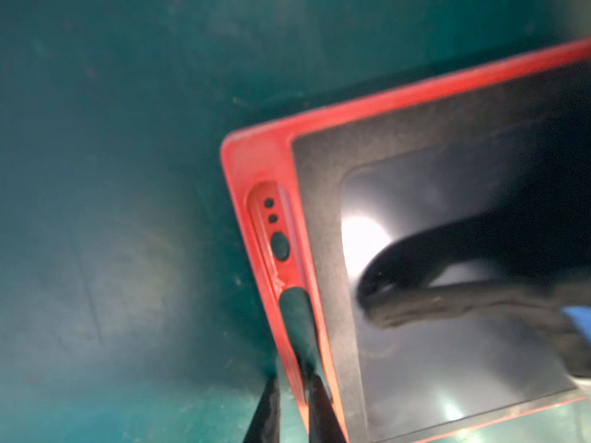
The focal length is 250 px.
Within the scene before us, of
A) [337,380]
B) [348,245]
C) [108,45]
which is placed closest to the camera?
[108,45]

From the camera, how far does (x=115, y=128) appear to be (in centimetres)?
5.1

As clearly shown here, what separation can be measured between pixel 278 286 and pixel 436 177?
50 millimetres

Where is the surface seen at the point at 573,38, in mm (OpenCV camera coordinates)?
(58, -36, 54)

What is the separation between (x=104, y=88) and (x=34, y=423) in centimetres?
11.2

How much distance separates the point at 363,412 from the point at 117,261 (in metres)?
0.10

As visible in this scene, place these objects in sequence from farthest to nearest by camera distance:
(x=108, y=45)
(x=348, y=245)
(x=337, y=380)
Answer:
(x=337, y=380) > (x=348, y=245) > (x=108, y=45)

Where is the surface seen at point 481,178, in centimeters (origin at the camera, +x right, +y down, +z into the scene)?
(4.7, -1.0, 6.4)

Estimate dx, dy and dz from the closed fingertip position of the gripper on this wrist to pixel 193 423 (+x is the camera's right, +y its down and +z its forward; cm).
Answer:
(-4.0, 1.8, 0.1)

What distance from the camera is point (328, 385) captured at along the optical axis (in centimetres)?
9.2

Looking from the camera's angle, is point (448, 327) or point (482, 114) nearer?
point (482, 114)

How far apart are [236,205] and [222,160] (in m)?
0.01

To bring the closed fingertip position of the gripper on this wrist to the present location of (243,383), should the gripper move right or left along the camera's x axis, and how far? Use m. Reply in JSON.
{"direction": "left", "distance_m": 0.018}

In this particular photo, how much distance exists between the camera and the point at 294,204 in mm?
63

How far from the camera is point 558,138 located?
0.200ft

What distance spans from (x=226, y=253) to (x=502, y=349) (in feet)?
0.37

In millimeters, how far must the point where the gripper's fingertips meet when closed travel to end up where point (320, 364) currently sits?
13

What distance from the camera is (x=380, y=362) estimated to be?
0.09 metres

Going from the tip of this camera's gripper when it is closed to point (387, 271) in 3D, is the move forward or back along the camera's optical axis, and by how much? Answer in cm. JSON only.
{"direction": "back", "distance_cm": 1.8}

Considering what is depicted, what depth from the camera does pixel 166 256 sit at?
64 mm

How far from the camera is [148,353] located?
7.6cm

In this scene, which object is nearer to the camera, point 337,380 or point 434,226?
point 434,226

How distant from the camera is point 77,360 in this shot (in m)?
0.07

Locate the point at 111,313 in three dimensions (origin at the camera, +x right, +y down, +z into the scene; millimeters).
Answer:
(-52, 24, 69)

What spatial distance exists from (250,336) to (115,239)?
4.6 centimetres

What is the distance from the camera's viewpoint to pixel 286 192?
62 mm
